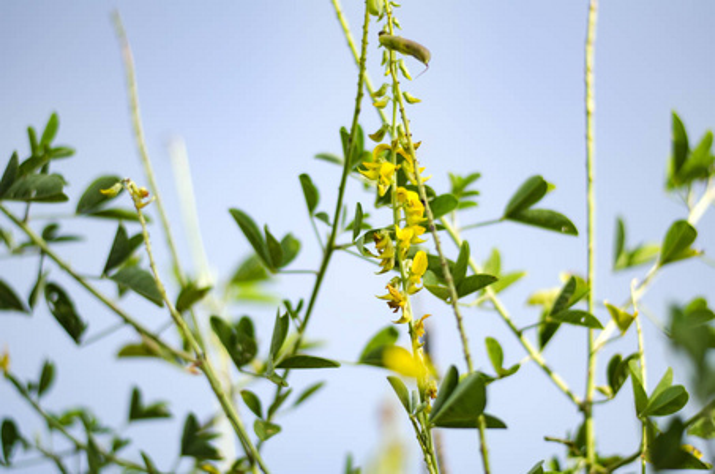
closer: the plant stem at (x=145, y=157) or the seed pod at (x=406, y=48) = the seed pod
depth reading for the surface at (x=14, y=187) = 65.2 centimetres
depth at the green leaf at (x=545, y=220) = 68.8 centimetres
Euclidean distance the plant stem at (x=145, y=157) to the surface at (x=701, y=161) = 43.9 centimetres
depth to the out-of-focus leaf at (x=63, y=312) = 69.2 centimetres
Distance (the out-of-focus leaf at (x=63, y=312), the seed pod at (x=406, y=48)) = 33.4 centimetres
